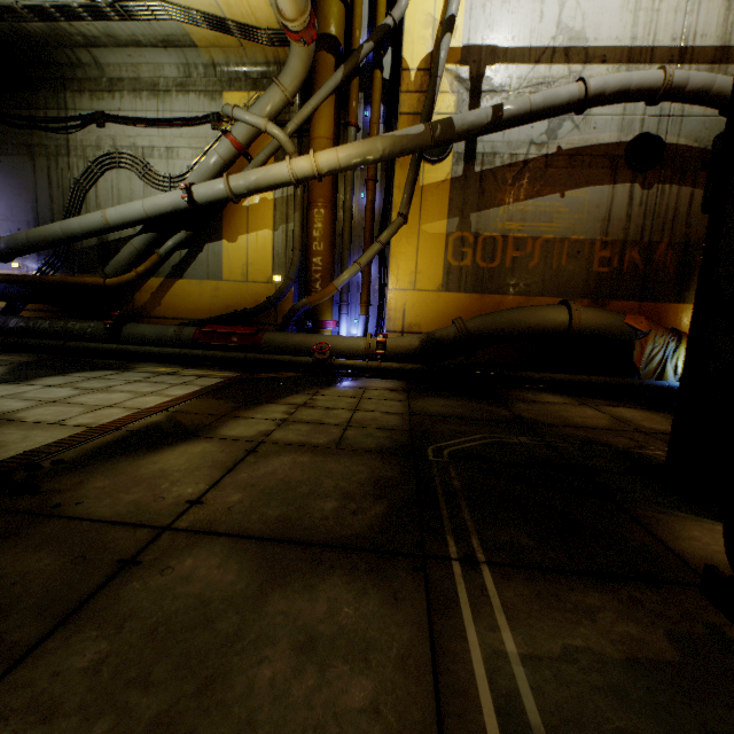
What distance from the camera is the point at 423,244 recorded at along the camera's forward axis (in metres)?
8.97

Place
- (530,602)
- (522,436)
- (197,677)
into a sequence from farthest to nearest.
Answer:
(522,436) > (530,602) > (197,677)

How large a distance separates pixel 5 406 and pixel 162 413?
71.3 inches

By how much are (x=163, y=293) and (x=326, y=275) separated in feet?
14.6

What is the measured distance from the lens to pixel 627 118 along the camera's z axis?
8203 millimetres

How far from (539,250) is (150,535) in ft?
30.6

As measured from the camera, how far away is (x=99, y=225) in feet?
27.6

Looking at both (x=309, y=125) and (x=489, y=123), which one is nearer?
(x=489, y=123)

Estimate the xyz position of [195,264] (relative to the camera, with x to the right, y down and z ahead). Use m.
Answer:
(-4.46, -2.67, 9.55)

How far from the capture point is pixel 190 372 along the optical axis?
718 centimetres

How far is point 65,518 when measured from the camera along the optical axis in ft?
7.19

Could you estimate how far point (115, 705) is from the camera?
1.20 m

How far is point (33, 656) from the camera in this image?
1.34 m

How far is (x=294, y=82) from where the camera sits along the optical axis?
805 cm

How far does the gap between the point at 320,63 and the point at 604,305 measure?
28.5 feet

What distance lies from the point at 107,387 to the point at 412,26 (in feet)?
32.3

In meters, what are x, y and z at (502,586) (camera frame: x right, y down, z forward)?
(0.68, 1.10, 1.83)

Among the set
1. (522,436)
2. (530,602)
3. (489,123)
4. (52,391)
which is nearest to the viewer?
(530,602)

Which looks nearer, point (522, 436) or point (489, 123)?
point (522, 436)

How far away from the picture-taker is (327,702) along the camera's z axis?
1.24 metres

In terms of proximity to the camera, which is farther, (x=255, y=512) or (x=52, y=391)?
(x=52, y=391)

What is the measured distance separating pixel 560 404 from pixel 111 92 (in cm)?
1253

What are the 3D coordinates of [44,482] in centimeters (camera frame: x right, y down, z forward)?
(-230, 82, 261)
